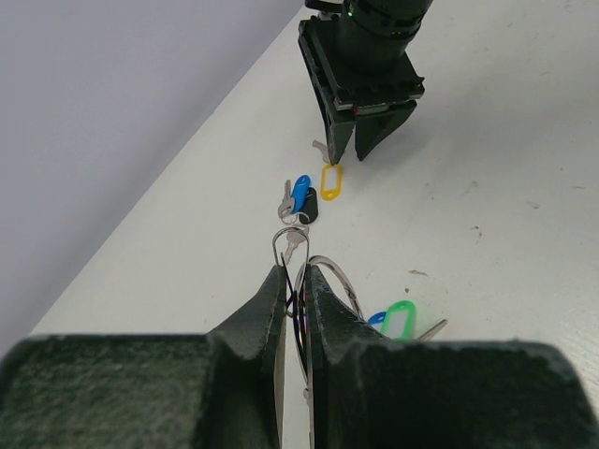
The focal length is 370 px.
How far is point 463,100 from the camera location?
355mm

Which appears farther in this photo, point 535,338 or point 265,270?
point 265,270

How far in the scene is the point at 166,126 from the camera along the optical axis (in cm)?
61.0

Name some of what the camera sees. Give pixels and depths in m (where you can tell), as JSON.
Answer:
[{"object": "thin wire keyring", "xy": [291, 240]}, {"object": "green tag", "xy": [400, 319], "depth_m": 0.277}, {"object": "table", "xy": [486, 186], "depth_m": 0.296}]

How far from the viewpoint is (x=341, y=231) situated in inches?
13.78

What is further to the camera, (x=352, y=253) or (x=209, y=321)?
(x=209, y=321)

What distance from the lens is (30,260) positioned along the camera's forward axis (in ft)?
1.82

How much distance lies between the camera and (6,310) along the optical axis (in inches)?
21.89

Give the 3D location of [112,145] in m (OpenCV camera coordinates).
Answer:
(-0.292, -0.129, 0.568)

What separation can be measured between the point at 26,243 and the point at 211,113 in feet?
1.15

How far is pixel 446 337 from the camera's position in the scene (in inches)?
10.02

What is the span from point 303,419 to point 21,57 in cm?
54.4

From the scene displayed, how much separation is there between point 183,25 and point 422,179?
46.7 cm

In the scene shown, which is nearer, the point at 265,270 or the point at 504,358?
the point at 504,358

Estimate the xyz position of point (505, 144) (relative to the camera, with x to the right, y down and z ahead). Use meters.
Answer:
(0.174, -0.071, 0.306)

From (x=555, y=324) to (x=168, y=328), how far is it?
35.7 centimetres

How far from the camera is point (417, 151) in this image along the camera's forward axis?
0.35 metres

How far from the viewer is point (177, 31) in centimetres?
56.8
